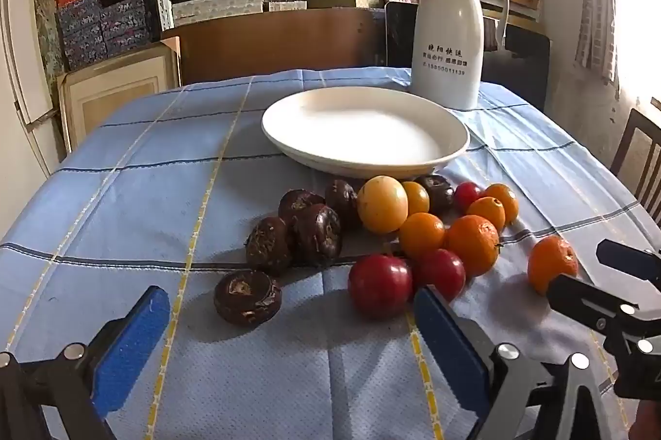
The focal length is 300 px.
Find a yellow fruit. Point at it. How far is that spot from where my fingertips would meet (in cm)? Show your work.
Where the fingertips would meet: at (290, 283), depth ≈ 13.1 cm
Yellow fruit: at (383, 203), depth ≈ 20.7 cm
Forward = object depth - fingertip depth = 20.7 - 13.1 = 7.6 cm
Right of the fingertips ≈ 6.6 cm
Down from the fingertips ≈ -3.6 cm
Total distance = sqrt(forward^2 + right^2 + down^2) = sqrt(7.6^2 + 6.6^2 + (-3.6)^2) = 10.7 cm
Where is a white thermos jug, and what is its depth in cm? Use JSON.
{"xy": [448, 33], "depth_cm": 39.1}
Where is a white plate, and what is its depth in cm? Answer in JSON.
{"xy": [366, 130], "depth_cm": 37.9}
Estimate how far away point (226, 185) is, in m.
0.31
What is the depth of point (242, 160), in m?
0.35
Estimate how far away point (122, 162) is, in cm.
37.1
